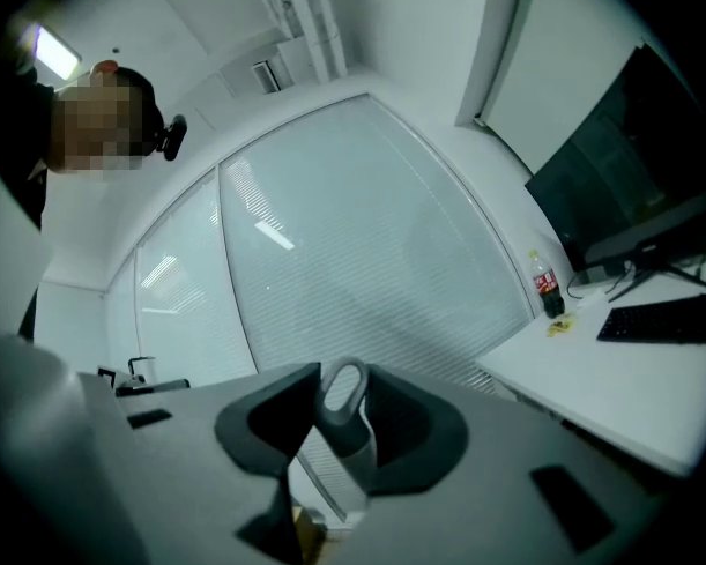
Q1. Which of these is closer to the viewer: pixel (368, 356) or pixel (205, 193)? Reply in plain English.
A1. Pixel (368, 356) is closer.

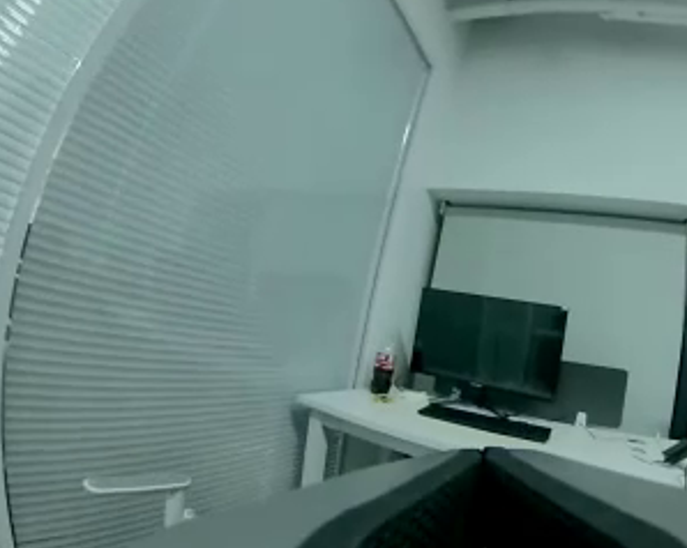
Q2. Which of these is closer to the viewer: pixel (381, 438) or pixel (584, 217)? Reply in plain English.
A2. Pixel (381, 438) is closer.

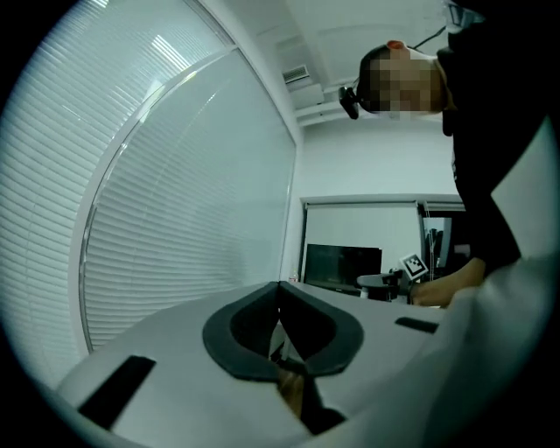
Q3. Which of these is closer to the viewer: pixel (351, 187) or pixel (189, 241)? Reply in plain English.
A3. Pixel (189, 241) is closer.

